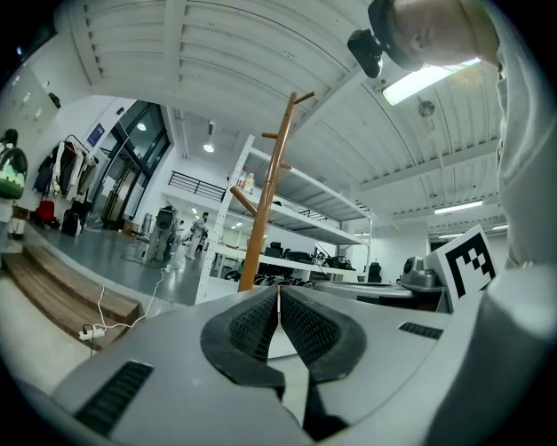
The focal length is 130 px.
deeper object, the coat rack at (x=267, y=201) vs the surface at (x=349, y=246)	the surface at (x=349, y=246)
the surface at (x=339, y=213) range from camera	1.98m
distance between the surface at (x=339, y=213) and the coat rack at (x=267, y=201)	1.93m
range the surface at (x=378, y=240) to the surface at (x=158, y=155)	10.14m
the surface at (x=378, y=240) depth	4.84m
